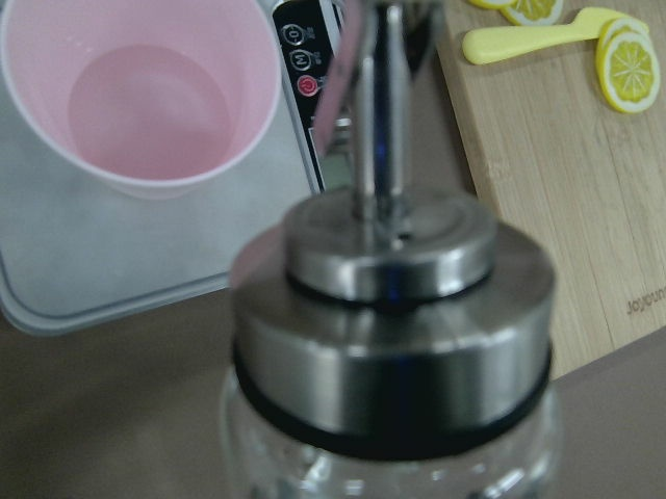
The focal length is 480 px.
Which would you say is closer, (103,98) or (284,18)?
(103,98)

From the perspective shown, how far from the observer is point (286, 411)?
157 millimetres

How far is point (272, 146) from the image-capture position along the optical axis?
0.237 m

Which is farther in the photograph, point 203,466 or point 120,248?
point 203,466

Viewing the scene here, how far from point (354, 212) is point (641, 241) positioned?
0.910 ft

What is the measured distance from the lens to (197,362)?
256 mm

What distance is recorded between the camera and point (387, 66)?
12.7 cm

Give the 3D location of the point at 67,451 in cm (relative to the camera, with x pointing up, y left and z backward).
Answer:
(-9.9, 13.0, -23.2)

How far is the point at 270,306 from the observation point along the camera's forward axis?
16.5 cm

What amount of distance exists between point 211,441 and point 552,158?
0.277m

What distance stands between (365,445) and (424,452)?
0.75 inches

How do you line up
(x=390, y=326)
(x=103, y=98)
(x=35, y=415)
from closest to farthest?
(x=390, y=326) → (x=103, y=98) → (x=35, y=415)

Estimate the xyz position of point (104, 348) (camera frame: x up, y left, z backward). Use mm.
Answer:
(-51, 115, -241)

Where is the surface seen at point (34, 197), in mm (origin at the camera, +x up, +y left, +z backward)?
(21, 125, -200)

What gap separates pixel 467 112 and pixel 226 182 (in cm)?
16.8

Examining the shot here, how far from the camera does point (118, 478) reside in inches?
9.42

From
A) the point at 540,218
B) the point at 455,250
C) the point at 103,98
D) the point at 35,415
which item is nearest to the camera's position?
the point at 455,250

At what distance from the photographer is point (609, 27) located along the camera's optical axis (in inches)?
13.24

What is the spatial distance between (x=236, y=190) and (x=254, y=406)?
0.342 ft

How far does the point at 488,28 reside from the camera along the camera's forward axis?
0.997 ft

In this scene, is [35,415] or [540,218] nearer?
[35,415]

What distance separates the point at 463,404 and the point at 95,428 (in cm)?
18.4

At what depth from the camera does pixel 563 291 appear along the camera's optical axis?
0.322m
